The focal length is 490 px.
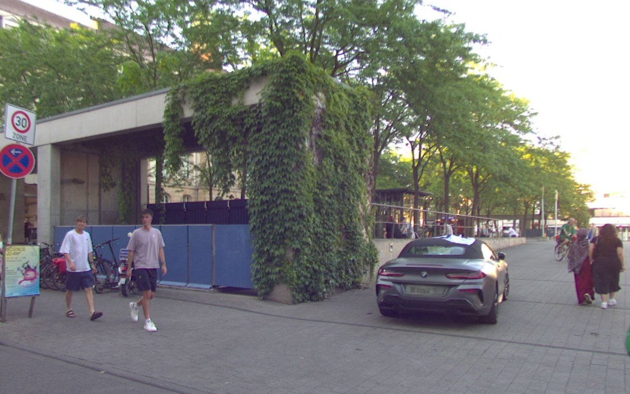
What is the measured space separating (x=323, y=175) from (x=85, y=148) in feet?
32.3

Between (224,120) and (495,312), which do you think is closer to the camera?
(495,312)

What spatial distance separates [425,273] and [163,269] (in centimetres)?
412

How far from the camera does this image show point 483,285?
302 inches

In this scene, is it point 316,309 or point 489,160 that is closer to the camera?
point 316,309

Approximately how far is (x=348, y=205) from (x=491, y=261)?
4138 mm

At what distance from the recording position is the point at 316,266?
414 inches

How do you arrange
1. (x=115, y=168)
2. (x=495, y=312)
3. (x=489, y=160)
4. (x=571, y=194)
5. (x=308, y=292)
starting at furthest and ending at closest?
(x=571, y=194) → (x=489, y=160) → (x=115, y=168) → (x=308, y=292) → (x=495, y=312)

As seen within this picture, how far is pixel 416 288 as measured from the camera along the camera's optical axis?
7880mm

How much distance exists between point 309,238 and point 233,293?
8.31 feet

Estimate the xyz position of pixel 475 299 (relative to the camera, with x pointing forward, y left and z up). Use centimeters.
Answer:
(760, -236, -149)

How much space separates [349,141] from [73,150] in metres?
8.87

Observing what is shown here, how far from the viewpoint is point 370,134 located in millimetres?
13578

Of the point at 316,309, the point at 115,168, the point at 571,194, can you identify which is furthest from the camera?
the point at 571,194

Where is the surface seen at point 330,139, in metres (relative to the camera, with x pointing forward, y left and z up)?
(11.61, -0.35, 1.28)

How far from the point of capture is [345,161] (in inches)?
482

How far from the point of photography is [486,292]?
25.1ft

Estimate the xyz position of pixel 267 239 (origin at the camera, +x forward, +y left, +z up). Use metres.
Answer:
(10.29, 1.00, -0.88)

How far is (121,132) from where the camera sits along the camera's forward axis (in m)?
13.4

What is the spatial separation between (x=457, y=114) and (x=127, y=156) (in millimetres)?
10522

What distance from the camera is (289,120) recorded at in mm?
10172

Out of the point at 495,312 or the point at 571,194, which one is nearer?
the point at 495,312

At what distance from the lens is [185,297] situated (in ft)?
34.9
